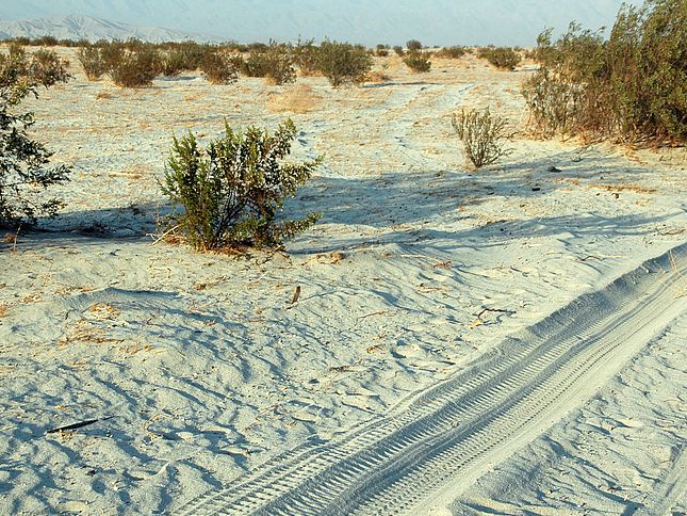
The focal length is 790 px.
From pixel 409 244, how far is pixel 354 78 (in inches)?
720

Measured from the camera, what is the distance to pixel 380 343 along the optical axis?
546 cm

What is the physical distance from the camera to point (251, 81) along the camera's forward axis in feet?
83.3

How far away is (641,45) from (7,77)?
32.6ft

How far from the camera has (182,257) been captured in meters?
7.05

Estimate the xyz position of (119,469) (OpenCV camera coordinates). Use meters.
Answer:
(-1.07, 1.02, 3.81)

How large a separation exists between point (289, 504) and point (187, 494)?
18.6 inches

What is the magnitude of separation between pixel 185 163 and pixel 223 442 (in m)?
3.72

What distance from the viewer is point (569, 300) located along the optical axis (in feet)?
20.4

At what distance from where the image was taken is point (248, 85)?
24.1 m

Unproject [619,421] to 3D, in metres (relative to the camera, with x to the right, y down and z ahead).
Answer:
(1.56, 0.93, 4.44)

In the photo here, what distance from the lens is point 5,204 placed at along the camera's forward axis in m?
8.03

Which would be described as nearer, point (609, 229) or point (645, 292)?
point (645, 292)

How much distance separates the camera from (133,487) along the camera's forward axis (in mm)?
3657

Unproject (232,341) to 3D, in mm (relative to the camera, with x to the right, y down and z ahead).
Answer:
(-746, 564, 5345)

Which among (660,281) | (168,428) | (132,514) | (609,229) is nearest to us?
(132,514)

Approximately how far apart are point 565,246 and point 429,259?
4.80ft

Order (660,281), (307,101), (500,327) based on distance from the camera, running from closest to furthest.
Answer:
(500,327)
(660,281)
(307,101)

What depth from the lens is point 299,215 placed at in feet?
31.0

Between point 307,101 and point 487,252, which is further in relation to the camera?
point 307,101

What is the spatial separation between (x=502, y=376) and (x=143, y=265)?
10.8 feet

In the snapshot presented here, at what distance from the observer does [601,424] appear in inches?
173

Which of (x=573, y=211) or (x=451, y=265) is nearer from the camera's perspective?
(x=451, y=265)
